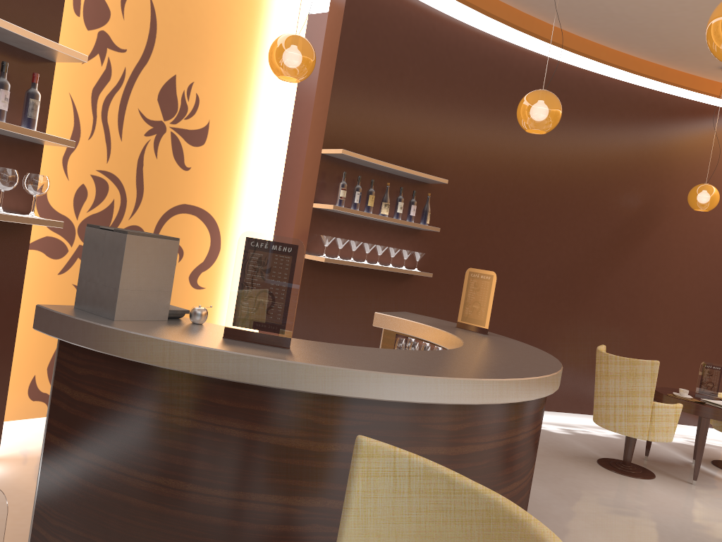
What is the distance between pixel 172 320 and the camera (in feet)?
8.43

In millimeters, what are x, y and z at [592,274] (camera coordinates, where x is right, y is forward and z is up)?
(2560, 6912, -43)

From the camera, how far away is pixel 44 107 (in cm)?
334

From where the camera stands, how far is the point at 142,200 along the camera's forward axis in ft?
15.6

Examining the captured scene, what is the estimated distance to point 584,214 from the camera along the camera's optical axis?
268 inches

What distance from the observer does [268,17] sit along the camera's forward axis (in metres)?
5.43

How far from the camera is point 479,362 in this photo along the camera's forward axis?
9.18ft

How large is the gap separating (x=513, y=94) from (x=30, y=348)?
4.90 meters

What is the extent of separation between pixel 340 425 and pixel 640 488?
380 centimetres

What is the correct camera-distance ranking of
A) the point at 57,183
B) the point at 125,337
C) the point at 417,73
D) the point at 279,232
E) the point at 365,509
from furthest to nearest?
the point at 279,232, the point at 417,73, the point at 57,183, the point at 125,337, the point at 365,509

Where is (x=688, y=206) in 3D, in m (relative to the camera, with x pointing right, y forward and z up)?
(3.76, 7.17, 0.74)

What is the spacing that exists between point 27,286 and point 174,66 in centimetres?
195

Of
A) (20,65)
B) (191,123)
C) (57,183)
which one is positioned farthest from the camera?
(191,123)

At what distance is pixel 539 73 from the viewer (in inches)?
254

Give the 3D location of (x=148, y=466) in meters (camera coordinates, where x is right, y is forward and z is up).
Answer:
(-0.75, 2.22, -0.69)

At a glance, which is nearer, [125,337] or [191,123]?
[125,337]

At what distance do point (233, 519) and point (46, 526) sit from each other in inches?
31.1

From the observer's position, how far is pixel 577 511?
425 cm

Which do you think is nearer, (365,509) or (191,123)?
(365,509)

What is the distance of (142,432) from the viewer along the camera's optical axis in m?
2.23

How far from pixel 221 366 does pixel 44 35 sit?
2268mm

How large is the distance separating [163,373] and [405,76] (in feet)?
13.6

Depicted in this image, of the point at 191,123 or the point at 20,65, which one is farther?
the point at 191,123
